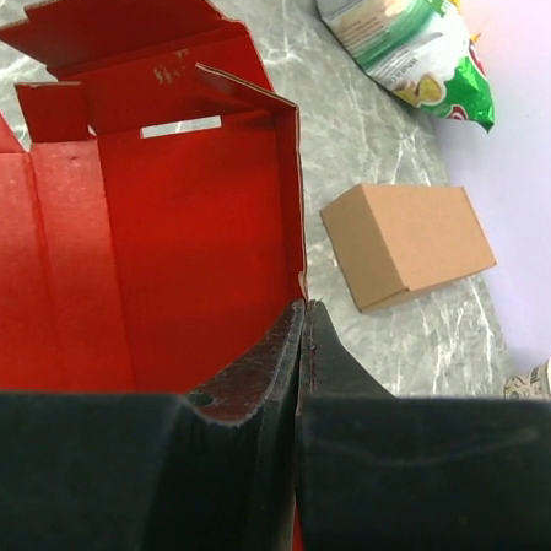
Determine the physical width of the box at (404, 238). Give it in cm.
9.5 cm wide.

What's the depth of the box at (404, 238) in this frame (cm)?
About 39.2 cm from the camera.

